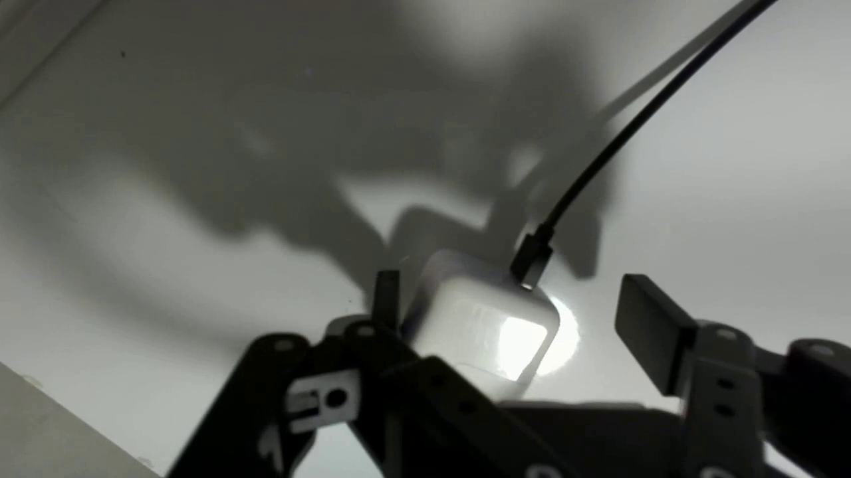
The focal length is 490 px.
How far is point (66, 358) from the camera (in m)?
0.178
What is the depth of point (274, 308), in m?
0.179
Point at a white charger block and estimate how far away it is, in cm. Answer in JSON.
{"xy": [480, 322], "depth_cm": 14.9}
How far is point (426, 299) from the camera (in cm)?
15.4
